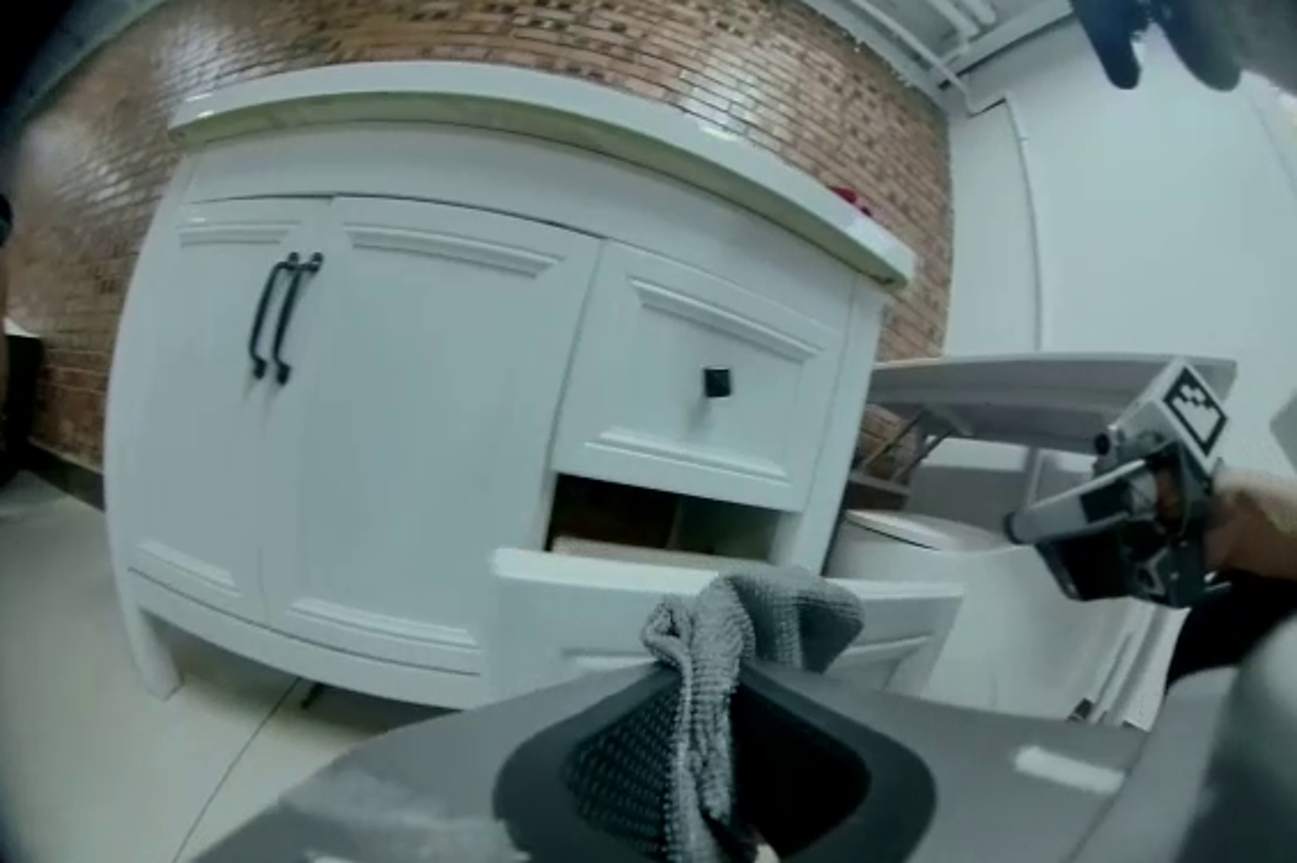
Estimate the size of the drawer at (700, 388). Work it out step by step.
True size ≈ 22.3 cm
Edge pixels: (682, 491), (720, 276)
Size in the image = sqrt((720 - 682)^2 + (491 - 276)^2) = 218 px
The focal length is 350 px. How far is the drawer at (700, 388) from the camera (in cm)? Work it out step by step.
Distance = focal length * true size / size in the image = 350 * 22.3 / 218 = 35.8 cm
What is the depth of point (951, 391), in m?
0.573
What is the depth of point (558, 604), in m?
0.112
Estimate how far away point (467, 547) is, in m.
0.291
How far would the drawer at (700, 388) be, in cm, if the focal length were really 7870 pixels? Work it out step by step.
Distance = focal length * true size / size in the image = 7870 * 22.3 / 218 = 805.1 cm
